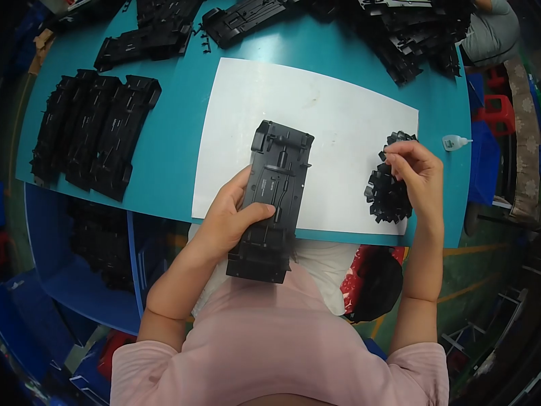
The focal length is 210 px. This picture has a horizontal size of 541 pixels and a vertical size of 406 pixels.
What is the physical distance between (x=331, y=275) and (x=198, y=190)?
1.066 ft

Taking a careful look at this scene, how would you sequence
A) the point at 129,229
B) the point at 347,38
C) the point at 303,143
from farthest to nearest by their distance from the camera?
the point at 129,229 > the point at 347,38 > the point at 303,143

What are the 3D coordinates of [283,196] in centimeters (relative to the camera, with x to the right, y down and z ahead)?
(1.5, -0.7, 24.6)

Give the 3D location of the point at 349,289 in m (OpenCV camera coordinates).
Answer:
(0.264, 0.295, 0.633)

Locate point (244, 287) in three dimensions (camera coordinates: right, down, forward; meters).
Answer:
(-0.049, 0.155, 0.360)

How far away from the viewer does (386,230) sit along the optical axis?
1.086 feet

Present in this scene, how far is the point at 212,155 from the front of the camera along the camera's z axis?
28.2cm

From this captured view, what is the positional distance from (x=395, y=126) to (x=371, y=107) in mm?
60

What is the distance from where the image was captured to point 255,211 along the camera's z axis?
0.699 ft

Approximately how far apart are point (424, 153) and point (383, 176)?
10.1cm

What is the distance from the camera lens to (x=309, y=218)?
31.1 cm

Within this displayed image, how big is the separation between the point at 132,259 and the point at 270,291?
1.163 feet

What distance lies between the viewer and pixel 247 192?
0.776 ft

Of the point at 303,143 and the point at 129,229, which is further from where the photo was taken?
the point at 129,229

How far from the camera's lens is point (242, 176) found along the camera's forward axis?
24.0cm

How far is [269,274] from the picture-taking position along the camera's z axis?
24.0 centimetres

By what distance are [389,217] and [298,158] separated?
0.208 metres

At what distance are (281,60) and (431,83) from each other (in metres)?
0.350

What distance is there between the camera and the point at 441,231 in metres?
0.228

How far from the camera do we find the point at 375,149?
0.316 meters

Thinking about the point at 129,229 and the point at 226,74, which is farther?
the point at 129,229

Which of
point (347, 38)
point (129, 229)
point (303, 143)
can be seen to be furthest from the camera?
point (129, 229)
